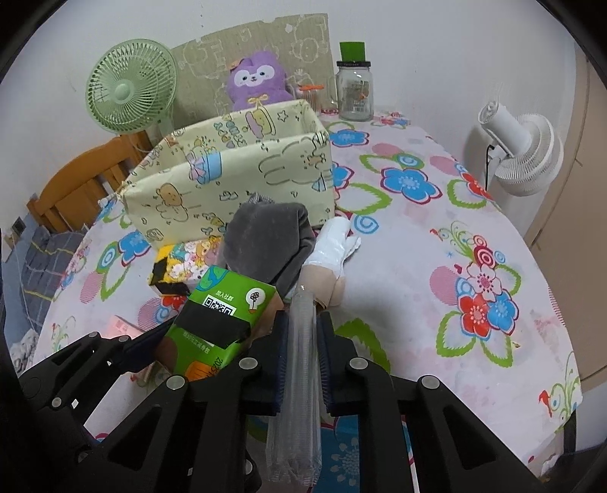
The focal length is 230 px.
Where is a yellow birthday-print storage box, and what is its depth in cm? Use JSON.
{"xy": [184, 192], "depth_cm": 16.9}
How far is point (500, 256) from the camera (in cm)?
17.7
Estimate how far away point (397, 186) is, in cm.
26.3
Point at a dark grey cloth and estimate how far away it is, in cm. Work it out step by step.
Location: (268, 240)
Opposite edges: (232, 218), (306, 258)
Size in pixels = √((306 − 232)² + (258 − 218)²) = 84 px
True size ≈ 6.3 cm
Distance = focal length × true size ÷ size in pixels = 230 × 6.3 ÷ 84 = 17.2 cm
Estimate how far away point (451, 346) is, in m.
0.139
